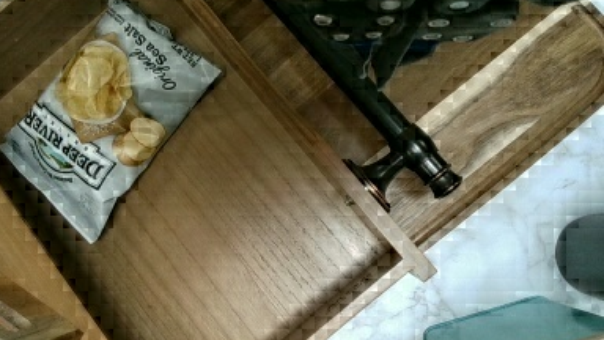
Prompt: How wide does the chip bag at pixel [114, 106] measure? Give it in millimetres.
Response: 105 mm or so.

